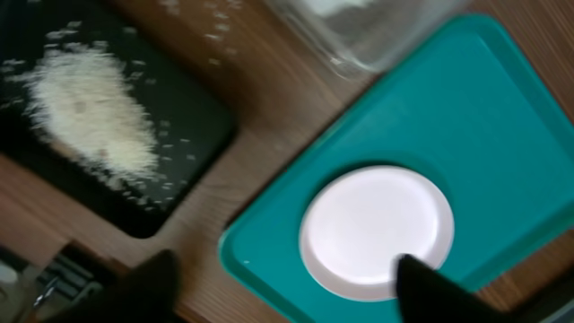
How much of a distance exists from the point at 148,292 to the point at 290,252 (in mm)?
319

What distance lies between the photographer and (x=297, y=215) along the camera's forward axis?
1.194ft

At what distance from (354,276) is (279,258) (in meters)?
0.11

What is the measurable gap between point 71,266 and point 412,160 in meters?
0.44

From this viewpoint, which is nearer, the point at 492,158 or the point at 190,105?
the point at 190,105

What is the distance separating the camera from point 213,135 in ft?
1.09

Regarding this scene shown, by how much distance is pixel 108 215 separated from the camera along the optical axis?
1.055 ft

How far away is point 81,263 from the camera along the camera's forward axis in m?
0.36

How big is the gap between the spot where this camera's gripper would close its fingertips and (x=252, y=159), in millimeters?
254

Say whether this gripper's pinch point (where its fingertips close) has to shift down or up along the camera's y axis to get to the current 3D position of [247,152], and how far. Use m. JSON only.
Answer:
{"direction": "up", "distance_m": 0.045}

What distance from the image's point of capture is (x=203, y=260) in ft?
1.26

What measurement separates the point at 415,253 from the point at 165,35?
399 millimetres

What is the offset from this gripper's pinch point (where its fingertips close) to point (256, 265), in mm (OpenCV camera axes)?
(-41, 103, 289)

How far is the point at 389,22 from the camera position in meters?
0.29

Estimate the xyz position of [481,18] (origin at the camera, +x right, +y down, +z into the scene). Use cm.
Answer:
(19.2, -14.4, 28.8)

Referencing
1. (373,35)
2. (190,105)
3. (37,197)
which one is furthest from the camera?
(37,197)

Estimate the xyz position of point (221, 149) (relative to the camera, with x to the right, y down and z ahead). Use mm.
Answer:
(-78, -15, 337)

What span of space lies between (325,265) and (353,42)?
10.79 inches

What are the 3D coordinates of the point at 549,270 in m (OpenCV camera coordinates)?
(0.367, 0.153, 0.407)

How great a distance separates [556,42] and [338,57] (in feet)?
0.78

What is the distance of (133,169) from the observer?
34.0cm

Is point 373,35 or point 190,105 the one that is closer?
point 373,35

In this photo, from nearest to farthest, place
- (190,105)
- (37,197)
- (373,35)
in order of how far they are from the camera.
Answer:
(373,35)
(190,105)
(37,197)

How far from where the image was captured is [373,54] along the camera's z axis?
30.4 cm

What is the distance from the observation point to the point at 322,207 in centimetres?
35.4

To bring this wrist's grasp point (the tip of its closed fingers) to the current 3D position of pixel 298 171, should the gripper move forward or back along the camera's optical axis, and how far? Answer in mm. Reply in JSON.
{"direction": "forward", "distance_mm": 250}
